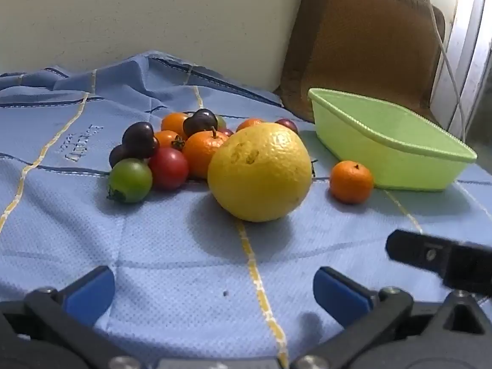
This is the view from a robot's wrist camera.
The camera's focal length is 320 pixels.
If this image were split down the middle into two tiles, which tile would hold the small orange fruit @ 351,183, left or right? -> right
To tow the small orange fruit @ 351,183 closer to the centre of the photo, which side of it should the rope be tied to, right or left? -> left
